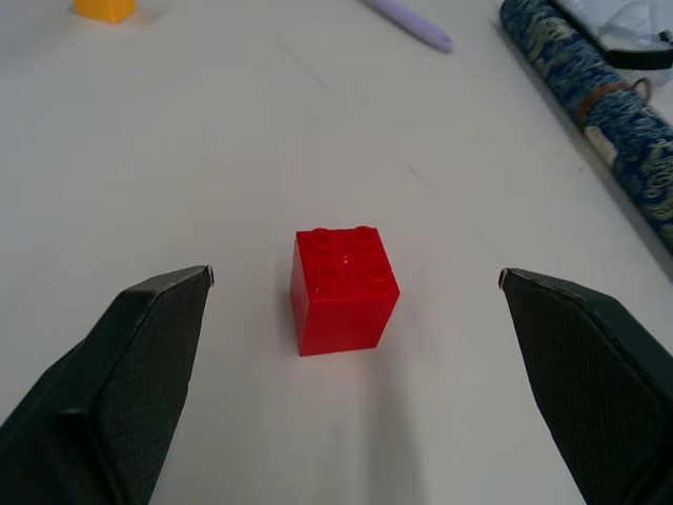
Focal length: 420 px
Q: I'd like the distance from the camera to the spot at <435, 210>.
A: 9.1 in.
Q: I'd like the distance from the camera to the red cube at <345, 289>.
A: 5.4 in.
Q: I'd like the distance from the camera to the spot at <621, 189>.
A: 11.4 in.
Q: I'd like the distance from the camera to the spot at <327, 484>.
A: 5.3 in.
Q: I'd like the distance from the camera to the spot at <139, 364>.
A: 2.5 in.
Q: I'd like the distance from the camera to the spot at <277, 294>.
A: 7.0 in.
